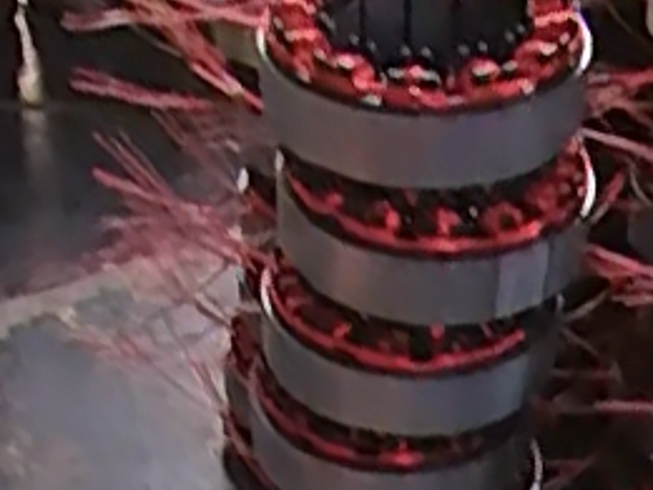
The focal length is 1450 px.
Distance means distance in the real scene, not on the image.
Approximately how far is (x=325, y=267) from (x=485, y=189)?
0.056m

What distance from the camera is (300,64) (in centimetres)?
36.8

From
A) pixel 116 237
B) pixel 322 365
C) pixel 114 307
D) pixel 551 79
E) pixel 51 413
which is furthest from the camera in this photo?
pixel 114 307

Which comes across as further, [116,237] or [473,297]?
[116,237]

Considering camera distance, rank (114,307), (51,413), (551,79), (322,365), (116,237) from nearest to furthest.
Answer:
(551,79)
(322,365)
(116,237)
(51,413)
(114,307)

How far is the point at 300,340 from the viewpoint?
1.331 ft

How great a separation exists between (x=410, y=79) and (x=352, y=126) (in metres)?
0.020

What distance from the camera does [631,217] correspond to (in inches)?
19.13

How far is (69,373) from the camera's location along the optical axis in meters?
0.638

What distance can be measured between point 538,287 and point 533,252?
0.043 feet

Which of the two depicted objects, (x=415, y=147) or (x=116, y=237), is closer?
(x=415, y=147)

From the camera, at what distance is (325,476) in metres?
0.430

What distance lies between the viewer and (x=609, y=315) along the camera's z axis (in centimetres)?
51.8

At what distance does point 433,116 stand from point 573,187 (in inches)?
2.14

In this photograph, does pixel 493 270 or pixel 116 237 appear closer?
pixel 493 270

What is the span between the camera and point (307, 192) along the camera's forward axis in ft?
1.310

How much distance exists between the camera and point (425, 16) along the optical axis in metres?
0.420

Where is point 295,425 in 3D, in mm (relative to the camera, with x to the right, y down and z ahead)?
(-9, 52, 418)

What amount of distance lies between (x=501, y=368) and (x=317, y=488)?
0.234 ft

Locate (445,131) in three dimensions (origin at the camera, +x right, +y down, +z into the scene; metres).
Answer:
(0.030, -0.028, 0.364)

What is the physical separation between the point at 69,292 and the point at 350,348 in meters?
0.317

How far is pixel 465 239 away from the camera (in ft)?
1.245

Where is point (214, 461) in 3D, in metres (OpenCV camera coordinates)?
(-0.044, 0.085, 0.576)
